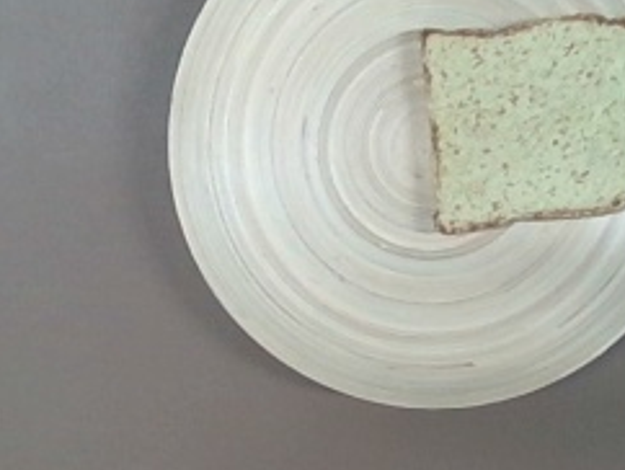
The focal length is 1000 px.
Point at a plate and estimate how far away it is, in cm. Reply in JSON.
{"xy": [300, 127], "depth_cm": 58.3}
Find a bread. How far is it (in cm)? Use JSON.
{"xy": [559, 114], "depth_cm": 55.3}
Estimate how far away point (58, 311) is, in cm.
61.5
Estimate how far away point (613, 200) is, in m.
0.55
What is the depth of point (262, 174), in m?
0.58
